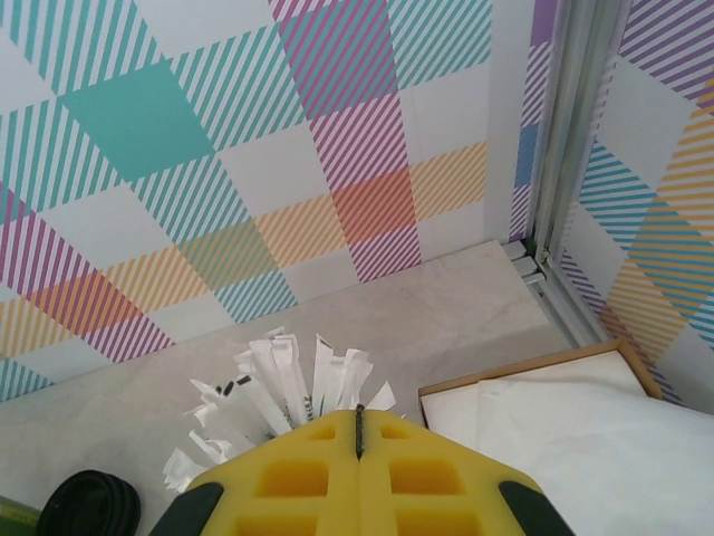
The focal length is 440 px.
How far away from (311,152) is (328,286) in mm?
207

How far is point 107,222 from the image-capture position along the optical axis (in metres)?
0.425

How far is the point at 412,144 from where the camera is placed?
448mm

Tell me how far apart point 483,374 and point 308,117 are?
0.973 ft

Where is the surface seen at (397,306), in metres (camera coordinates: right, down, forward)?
(0.058, 0.047, 0.559)

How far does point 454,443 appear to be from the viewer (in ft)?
0.243

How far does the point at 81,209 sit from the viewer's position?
40.8 cm

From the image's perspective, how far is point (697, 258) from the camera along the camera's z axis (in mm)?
365

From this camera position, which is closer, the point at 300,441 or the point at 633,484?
the point at 300,441

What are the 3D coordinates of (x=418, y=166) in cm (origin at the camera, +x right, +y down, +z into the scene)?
(7.2, -11.0, 47.2)

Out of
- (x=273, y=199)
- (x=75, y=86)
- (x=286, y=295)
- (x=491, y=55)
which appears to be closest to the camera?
(x=75, y=86)

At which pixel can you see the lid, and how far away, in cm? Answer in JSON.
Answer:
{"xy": [89, 508], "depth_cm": 44.6}

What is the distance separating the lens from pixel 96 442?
0.528m

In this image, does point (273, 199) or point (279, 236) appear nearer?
point (273, 199)

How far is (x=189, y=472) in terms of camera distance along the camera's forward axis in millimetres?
251

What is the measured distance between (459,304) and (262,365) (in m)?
0.309

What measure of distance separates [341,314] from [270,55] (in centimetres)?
32.2

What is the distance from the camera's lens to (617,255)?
468 millimetres
